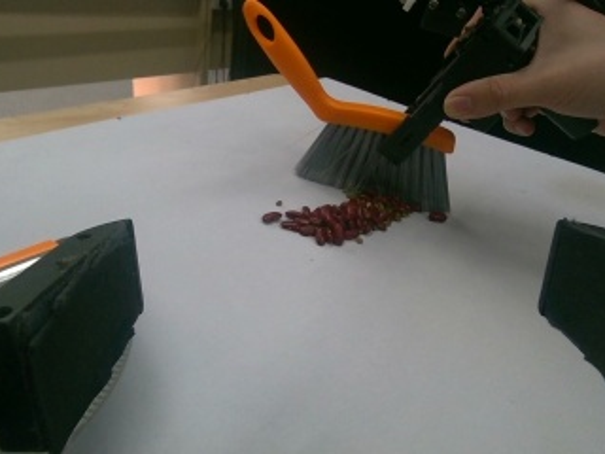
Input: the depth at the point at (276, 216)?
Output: 12.6 in
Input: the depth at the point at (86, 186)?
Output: 12.6 in
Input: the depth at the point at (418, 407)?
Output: 7.9 in
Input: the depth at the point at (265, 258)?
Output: 11.0 in
